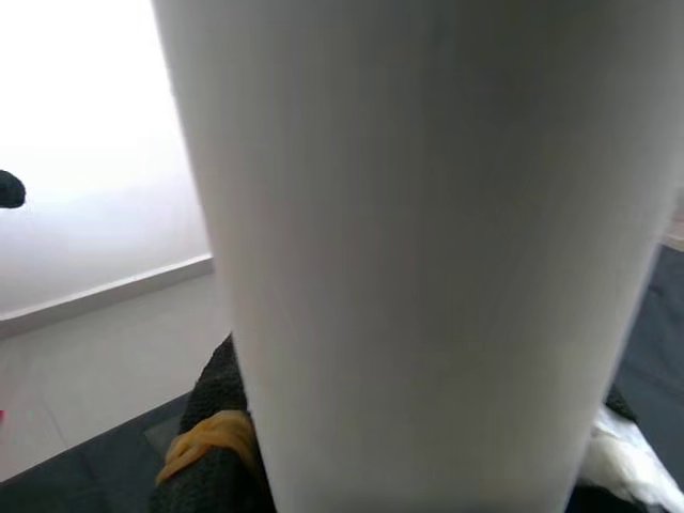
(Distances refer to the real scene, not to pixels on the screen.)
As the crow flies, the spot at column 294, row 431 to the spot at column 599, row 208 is 2.0 inches.
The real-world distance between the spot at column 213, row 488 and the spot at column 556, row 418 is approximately 2.0 inches.
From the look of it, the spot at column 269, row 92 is 1.9 inches from the camera.
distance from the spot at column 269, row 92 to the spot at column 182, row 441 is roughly 2.1 inches
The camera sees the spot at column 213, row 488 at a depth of 2.5 inches.
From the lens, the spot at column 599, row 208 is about 2.0 inches away.
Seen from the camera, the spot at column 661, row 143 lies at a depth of 1.9 inches.
